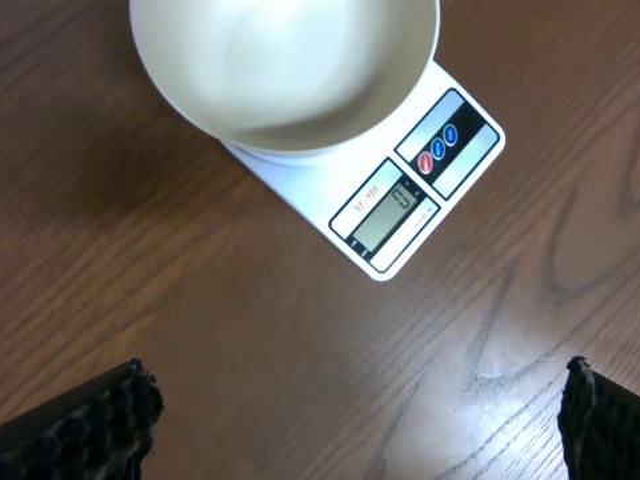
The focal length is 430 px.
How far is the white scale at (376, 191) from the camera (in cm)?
32.2
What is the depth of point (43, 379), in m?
0.305
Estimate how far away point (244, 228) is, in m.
0.325
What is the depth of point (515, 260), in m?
0.341
